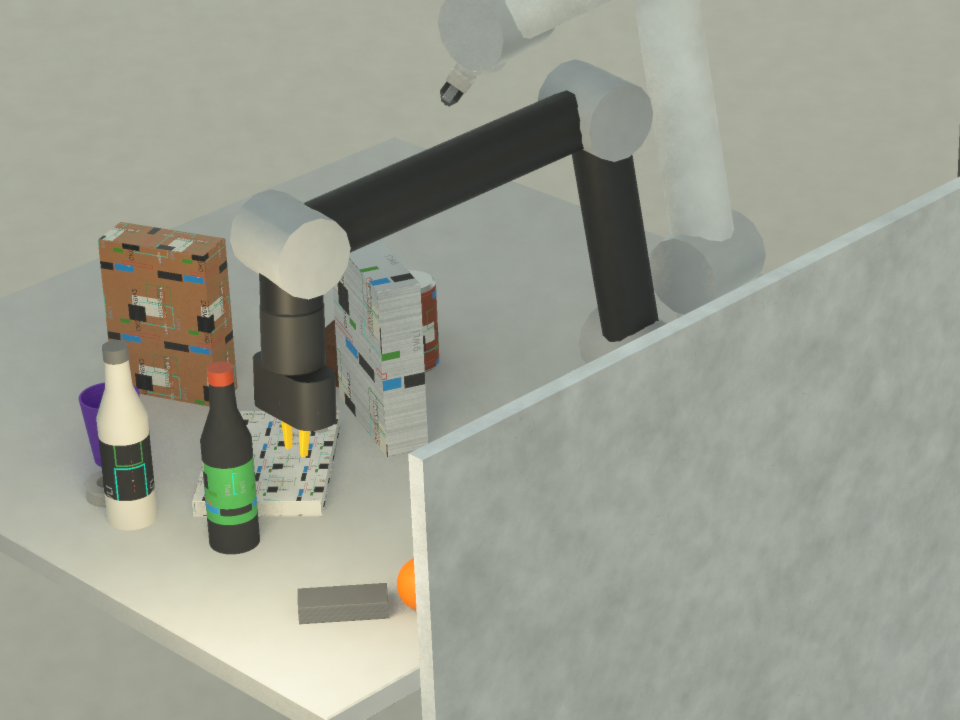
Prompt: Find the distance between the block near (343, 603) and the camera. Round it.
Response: 3.3 meters

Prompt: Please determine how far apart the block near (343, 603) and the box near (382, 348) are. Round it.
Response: 0.4 meters

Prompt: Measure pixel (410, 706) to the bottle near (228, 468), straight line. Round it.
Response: 1.5 meters

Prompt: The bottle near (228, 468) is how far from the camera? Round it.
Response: 3.4 meters

